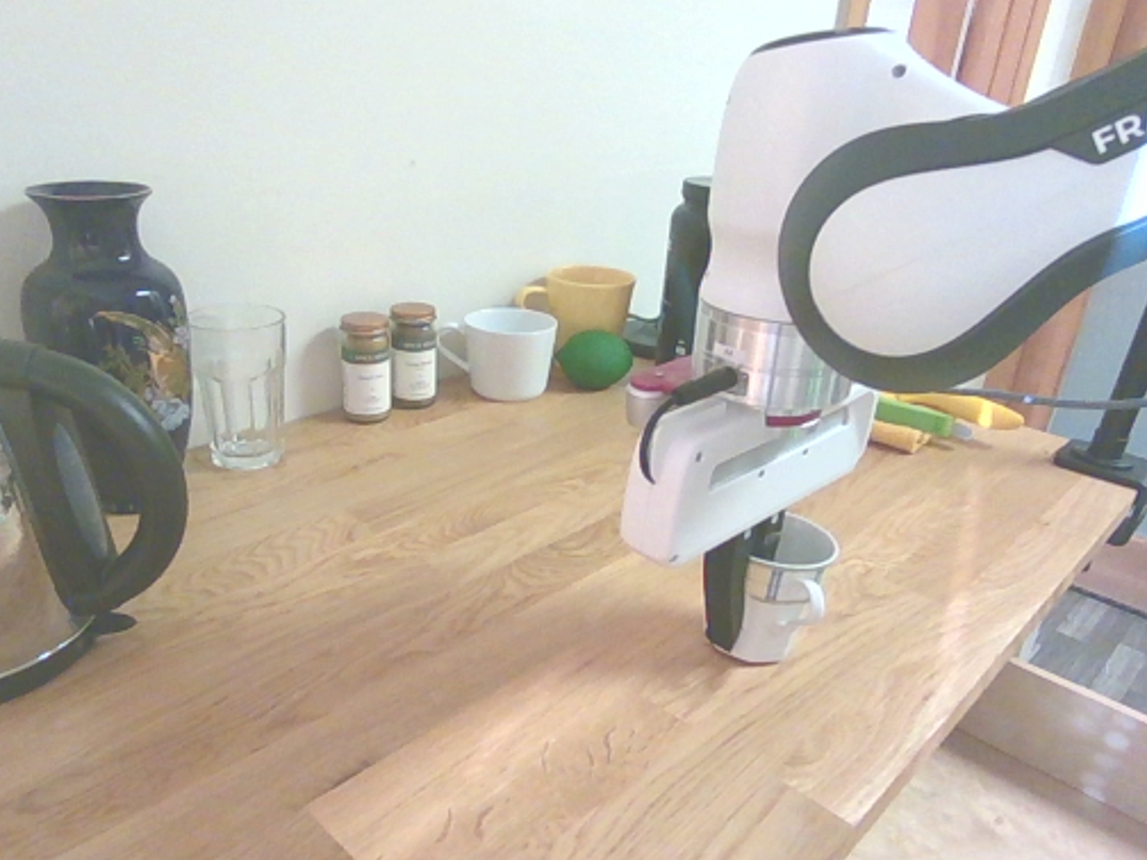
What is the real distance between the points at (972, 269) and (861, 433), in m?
0.270
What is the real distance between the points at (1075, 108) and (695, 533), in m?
0.253
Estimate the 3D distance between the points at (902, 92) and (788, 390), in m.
0.145
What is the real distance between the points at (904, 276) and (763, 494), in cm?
20.9
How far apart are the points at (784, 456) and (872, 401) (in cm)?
8.7
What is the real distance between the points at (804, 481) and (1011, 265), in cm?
24.5
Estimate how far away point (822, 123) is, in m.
0.401
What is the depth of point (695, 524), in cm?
46.3
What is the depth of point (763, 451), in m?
0.491
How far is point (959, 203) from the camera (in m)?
0.299
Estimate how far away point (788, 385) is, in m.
0.453
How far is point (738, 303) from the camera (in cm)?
44.8
